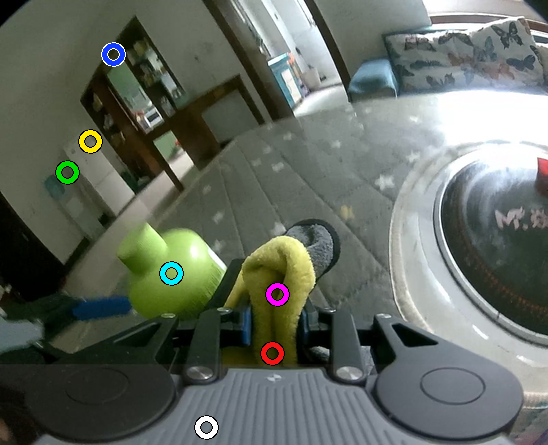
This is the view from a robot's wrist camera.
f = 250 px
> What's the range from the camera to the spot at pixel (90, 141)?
290 cm
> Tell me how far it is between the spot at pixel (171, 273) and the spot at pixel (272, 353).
7 cm
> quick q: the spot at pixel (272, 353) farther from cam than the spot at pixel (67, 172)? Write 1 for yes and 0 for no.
0
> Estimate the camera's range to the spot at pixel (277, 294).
11 cm
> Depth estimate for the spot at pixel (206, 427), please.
4 cm
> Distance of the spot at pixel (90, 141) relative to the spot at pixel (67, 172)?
61 cm
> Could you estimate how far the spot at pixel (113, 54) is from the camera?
217 cm
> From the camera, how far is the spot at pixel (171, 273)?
14 cm
